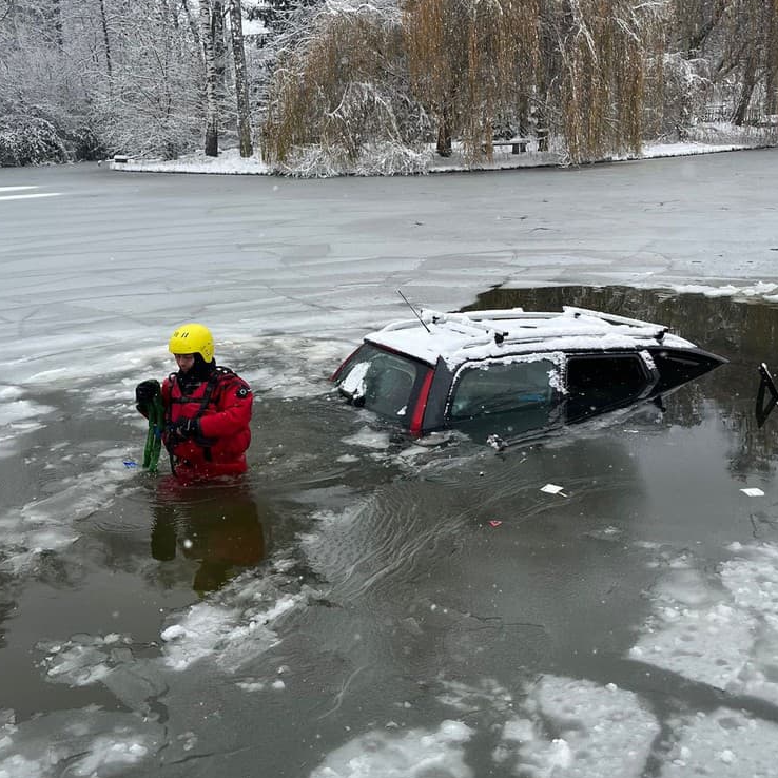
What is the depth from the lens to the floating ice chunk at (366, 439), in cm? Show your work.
Edge pixels: (343, 440), (388, 448)
Actual span parallel to the image plane ≈ 36.0 cm
Apparent span = √((388 − 343)² + (448 − 440)²) = 46 px
Focal length ≈ 970 px
Distance from the camera = focal length × actual span / apparent span = 970 × 36.0 / 46 = 759.1 cm
